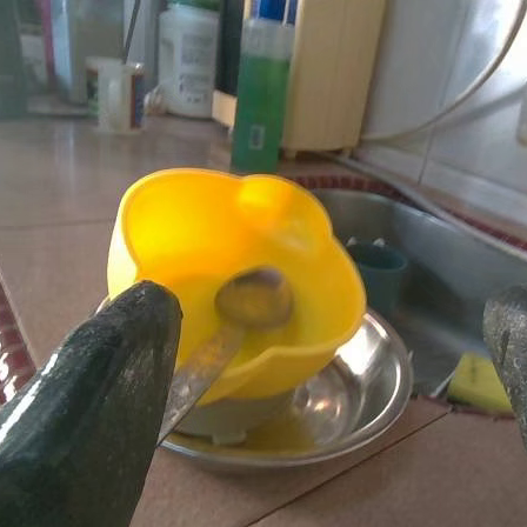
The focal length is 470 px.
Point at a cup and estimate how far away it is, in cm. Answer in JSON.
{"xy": [114, 82], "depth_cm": 63.6}
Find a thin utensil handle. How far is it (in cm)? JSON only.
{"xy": [206, 364], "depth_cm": 15.5}
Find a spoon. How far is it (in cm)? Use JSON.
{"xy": [253, 302], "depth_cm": 21.8}
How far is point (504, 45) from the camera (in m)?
0.53
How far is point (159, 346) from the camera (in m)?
0.09
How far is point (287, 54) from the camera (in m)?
0.56
